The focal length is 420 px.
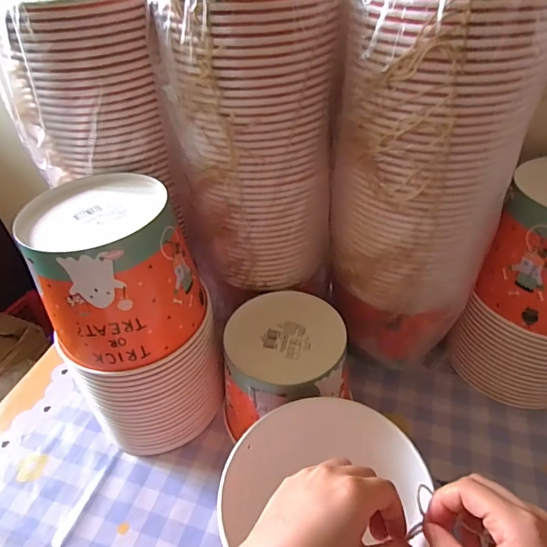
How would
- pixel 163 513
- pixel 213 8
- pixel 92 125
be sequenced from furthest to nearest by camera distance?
pixel 163 513 > pixel 92 125 > pixel 213 8

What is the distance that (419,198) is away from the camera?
0.37 meters

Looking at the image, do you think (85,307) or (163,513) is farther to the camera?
(163,513)

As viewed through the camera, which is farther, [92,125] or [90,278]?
[92,125]

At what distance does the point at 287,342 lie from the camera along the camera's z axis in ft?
1.50

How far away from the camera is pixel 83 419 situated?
1.756 ft

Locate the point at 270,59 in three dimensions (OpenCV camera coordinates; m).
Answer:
(-0.002, -0.174, 0.343)

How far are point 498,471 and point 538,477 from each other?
1.59 inches

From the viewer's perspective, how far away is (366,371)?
0.56 metres

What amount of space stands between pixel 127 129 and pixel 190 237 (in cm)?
14.3

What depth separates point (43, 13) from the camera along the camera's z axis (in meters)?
0.35

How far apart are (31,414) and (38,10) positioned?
46.4cm

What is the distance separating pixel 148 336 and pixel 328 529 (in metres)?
0.23

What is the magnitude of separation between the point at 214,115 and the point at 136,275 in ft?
0.51

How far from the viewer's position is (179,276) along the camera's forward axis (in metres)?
0.40

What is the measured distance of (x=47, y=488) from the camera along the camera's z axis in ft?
1.56

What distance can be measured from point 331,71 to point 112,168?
24.2 cm

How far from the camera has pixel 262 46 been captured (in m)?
0.34

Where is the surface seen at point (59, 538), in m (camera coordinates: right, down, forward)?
(-0.219, 0.270, 0.436)

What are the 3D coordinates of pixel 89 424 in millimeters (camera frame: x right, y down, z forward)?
(-228, 188, 530)

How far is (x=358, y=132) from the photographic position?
1.220 ft

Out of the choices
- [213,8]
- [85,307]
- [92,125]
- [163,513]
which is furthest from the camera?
[163,513]

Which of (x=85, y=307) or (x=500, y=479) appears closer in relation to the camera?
(x=85, y=307)
